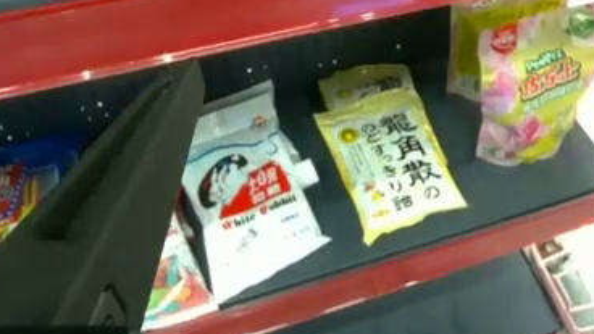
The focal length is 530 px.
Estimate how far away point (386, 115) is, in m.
0.70
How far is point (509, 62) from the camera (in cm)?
58.5
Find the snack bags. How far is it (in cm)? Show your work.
Position in the image: (388, 167)
Edge pixels: (343, 180), (437, 141)
Span in pixels = √((437 - 343)² + (180 - 141)²) = 102 px
Actual span ≈ 13.0 cm
Depth = focal length · actual span / span in pixels = 530 · 13.0 / 102 = 67.5 cm
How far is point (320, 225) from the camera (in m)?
0.62
